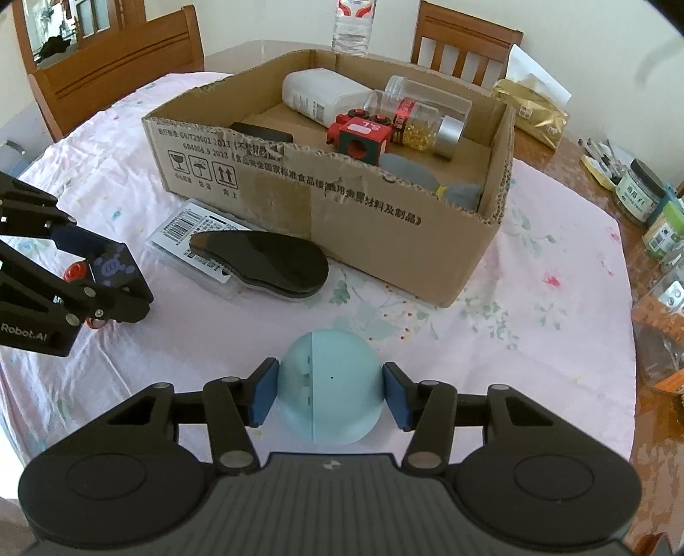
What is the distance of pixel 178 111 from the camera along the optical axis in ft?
0.680

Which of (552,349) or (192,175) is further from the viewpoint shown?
(192,175)

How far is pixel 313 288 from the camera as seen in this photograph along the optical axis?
0.185 meters

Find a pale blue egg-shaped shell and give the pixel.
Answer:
(329, 385)

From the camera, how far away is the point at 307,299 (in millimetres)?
194

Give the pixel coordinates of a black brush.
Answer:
(261, 265)

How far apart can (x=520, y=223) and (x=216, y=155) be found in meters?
0.259

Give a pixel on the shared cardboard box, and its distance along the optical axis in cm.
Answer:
(385, 240), 17.0 cm

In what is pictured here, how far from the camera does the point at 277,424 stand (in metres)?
0.152

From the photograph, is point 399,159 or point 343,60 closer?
point 399,159

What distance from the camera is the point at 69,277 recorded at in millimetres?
145

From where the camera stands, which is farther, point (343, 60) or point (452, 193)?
point (343, 60)

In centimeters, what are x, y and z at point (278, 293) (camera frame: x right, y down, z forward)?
(-3.1, 0.0, 18.6)

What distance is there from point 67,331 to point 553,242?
353mm

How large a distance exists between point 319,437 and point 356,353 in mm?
40

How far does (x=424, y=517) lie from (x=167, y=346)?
17.2 centimetres

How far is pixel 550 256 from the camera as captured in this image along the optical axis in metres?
0.233

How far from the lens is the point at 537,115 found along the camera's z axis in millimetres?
346

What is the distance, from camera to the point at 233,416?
0.074m

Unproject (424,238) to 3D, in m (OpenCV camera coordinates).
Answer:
(0.047, -0.028, 0.155)
